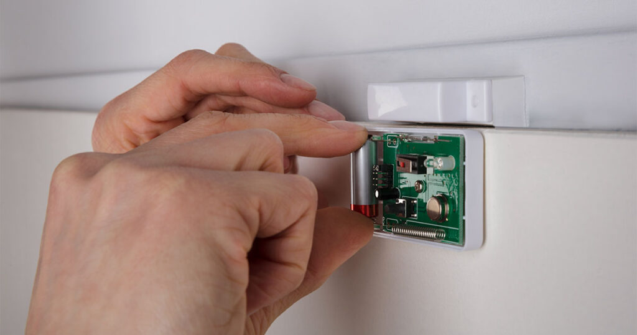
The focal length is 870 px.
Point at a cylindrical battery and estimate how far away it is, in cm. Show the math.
Position in the image: (364, 180)
Opposite edges: (364, 214), (365, 142)
Apparent size = √((365 - 364)² + (214 - 142)²) = 72 px
Real size ≈ 2.8 cm
Distance = focal length × real size / apparent size = 870 × 2.8 / 72 = 33.8 cm
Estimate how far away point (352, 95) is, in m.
0.378
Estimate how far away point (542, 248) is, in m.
0.301
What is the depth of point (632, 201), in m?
0.282
